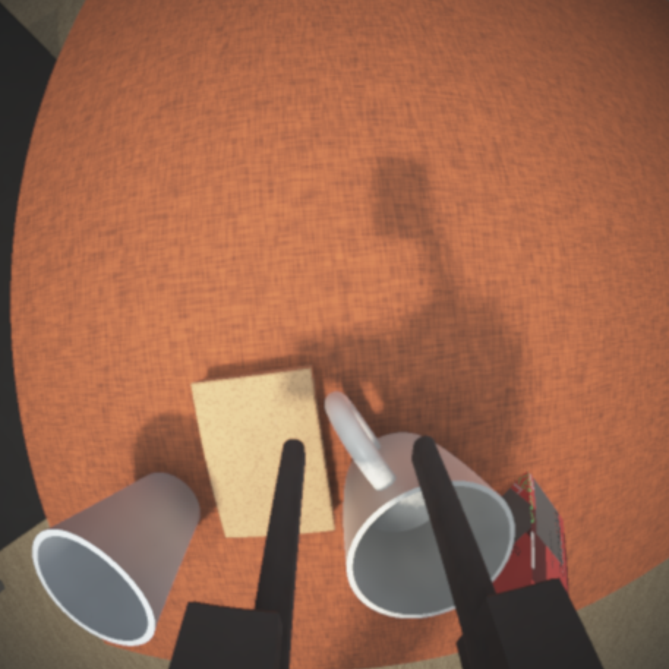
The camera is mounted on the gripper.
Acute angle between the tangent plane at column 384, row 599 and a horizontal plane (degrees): 89
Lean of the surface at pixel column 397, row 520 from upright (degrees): 90
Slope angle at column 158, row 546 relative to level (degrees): 84
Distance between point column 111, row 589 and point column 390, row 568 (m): 0.15
